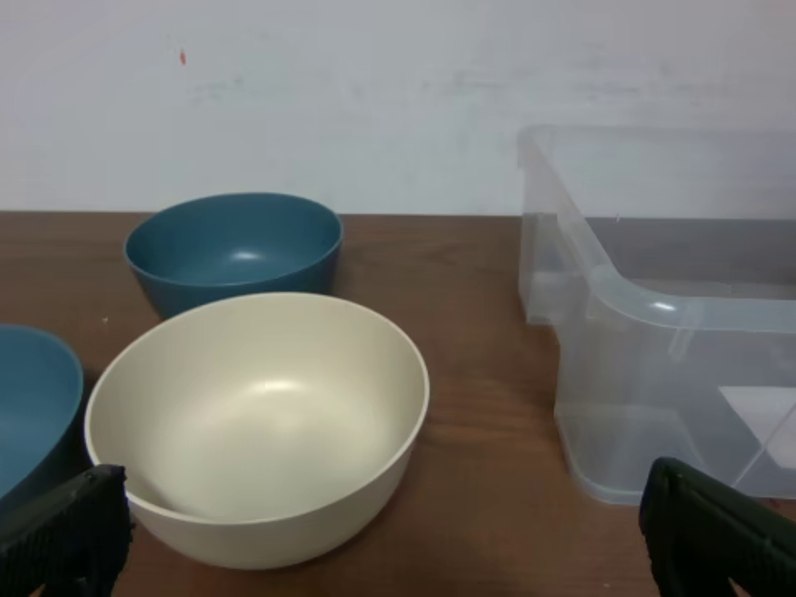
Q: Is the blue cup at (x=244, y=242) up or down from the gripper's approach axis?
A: down
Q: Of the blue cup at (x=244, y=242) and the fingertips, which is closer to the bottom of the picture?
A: the fingertips
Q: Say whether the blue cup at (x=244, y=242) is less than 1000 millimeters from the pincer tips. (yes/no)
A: yes
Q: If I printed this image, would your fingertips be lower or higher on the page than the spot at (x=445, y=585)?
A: higher
